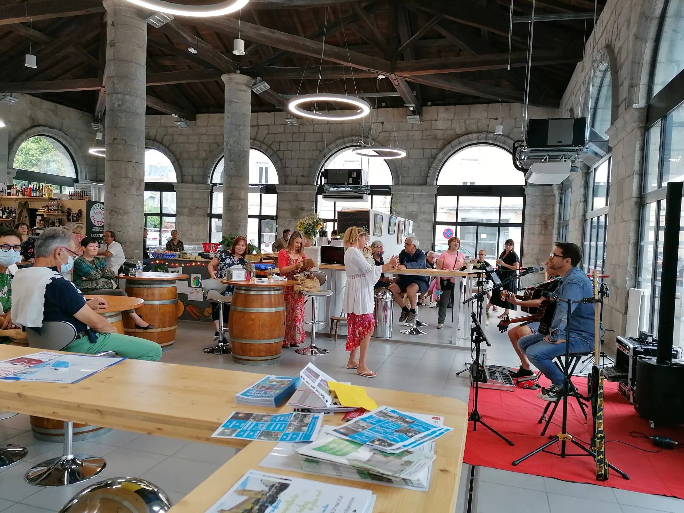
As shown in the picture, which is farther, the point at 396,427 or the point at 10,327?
the point at 10,327

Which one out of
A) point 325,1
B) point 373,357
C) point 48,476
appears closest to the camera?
point 48,476

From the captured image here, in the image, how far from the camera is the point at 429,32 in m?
11.9

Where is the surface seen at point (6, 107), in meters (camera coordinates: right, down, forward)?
(-10.11, -4.51, 14.29)

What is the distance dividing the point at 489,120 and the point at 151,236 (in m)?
12.5

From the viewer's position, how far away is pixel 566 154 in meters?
7.36

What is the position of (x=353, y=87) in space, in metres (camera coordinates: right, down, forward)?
(0.35, -5.15, 14.45)

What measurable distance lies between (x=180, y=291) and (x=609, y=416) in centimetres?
619

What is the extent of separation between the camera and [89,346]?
9.87ft

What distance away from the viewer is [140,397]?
5.79 feet

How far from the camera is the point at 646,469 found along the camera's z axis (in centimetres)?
307

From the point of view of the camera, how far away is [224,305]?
21.2ft

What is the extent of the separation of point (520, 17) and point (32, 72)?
13.7 m

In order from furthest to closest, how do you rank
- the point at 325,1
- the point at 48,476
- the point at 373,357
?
the point at 325,1
the point at 373,357
the point at 48,476

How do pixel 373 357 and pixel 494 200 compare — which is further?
pixel 494 200

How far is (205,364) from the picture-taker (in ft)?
17.1

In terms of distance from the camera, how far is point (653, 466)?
3119 mm

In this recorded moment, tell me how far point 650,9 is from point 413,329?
5.01 meters

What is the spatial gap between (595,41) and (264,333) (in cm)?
778

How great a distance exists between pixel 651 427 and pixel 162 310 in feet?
16.6

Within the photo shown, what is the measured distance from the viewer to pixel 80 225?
29.2ft

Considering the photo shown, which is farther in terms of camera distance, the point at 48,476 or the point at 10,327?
the point at 10,327

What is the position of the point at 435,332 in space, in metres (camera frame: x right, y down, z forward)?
(1.49, 1.21, 7.50)
